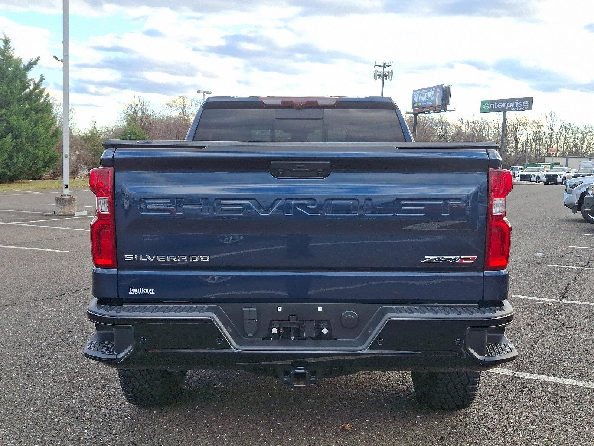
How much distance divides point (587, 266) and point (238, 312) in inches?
330

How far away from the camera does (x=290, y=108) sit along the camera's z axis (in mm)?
4645

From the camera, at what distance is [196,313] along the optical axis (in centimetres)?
293

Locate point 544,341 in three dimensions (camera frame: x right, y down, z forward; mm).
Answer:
(2359, 1127, 5363)

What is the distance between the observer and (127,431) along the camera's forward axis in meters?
3.37

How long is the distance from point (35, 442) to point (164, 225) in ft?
5.02

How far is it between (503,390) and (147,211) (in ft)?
9.51

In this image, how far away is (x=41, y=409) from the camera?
3.69 meters

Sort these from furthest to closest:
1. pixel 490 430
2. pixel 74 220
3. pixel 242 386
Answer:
pixel 74 220
pixel 242 386
pixel 490 430

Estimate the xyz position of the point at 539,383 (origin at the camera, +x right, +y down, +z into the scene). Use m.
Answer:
(1.84, 1.21, 4.27)

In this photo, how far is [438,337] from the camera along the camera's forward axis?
2.94m

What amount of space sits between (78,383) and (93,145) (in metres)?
38.6

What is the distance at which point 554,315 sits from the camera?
250 inches

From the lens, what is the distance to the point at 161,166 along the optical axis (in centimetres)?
291

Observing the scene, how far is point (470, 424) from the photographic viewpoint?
3.54m

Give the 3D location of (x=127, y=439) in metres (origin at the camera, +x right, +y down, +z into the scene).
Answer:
(-0.99, 1.26, 3.27)

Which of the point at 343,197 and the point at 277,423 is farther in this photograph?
the point at 277,423

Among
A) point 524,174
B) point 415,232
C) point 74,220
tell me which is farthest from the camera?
point 524,174

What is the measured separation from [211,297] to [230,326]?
0.18 metres

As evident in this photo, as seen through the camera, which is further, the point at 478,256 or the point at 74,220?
the point at 74,220

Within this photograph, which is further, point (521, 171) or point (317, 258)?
point (521, 171)

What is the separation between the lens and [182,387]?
153 inches

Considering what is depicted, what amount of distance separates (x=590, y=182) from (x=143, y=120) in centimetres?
5038
